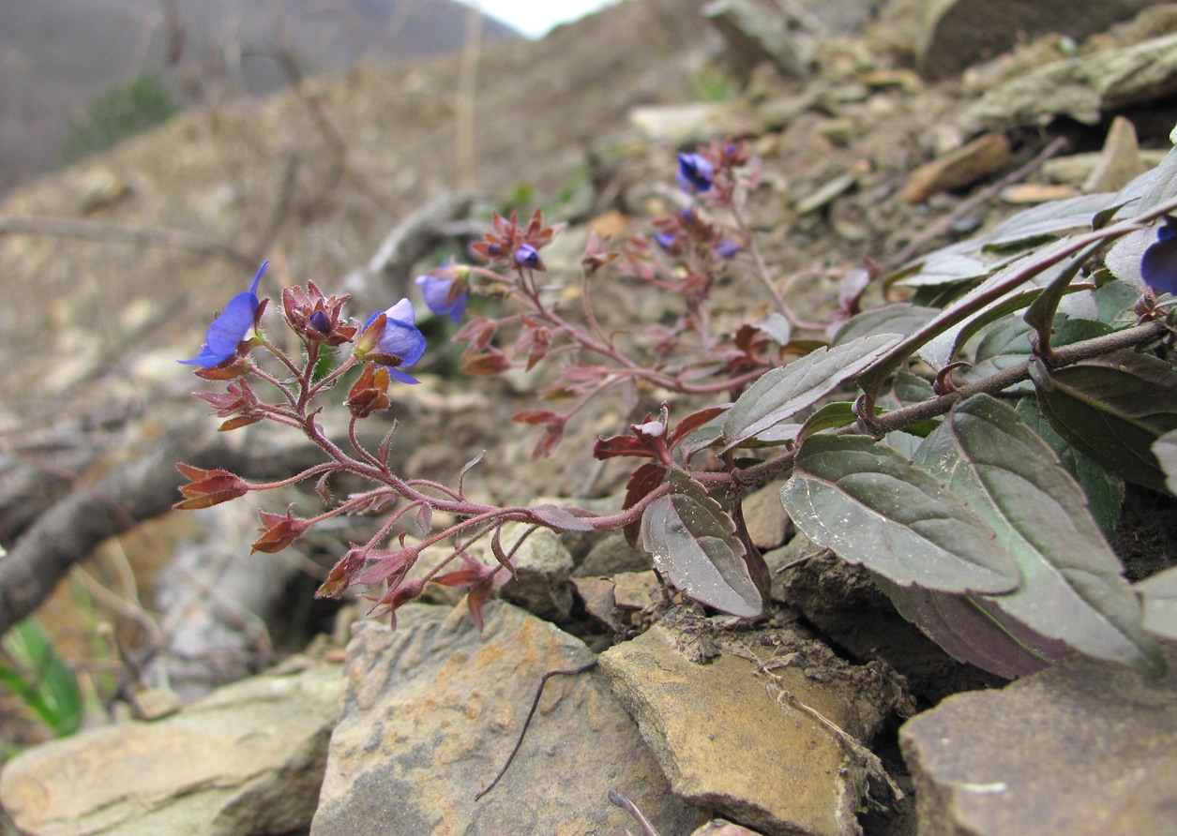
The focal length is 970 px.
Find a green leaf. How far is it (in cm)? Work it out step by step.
Pixel: (1041, 531)
Endpoints: (956, 407), (1144, 670)
Size in pixels = sqrt((1144 - 956)^2 + (670 - 407)^2) = 323 px
Physical size ≈ 4.3 cm
Distance from the camera = focal length * physical size / size in pixels = 970 * 4.3 / 323 = 12.9 cm
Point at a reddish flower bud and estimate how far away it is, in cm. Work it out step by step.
Pixel: (208, 487)
Endpoints: (180, 488), (248, 485)
Size in pixels = sqrt((248 - 180)^2 + (488 - 485)^2) = 68 px
Physical size ≈ 1.1 cm
Distance from the camera = focal length * physical size / size in pixels = 970 * 1.1 / 68 = 15.7 cm
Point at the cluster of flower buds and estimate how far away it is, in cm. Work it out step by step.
Pixel: (515, 243)
Endpoints: (471, 250), (559, 230)
Size in pixels = sqrt((559 - 471)^2 + (250 - 230)^2) = 90 px
Physical size ≈ 1.9 cm
Distance from the camera = focal length * physical size / size in pixels = 970 * 1.9 / 90 = 20.5 cm
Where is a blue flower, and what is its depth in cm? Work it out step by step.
Pixel: (230, 327)
Endpoints: (202, 367), (268, 262)
Size in pixels = sqrt((268 - 202)^2 + (367 - 262)^2) = 124 px
Physical size ≈ 1.9 cm
Distance from the camera = focal length * physical size / size in pixels = 970 * 1.9 / 124 = 14.9 cm
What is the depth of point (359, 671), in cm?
19.5
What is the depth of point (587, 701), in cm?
17.1
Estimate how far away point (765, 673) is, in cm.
15.9
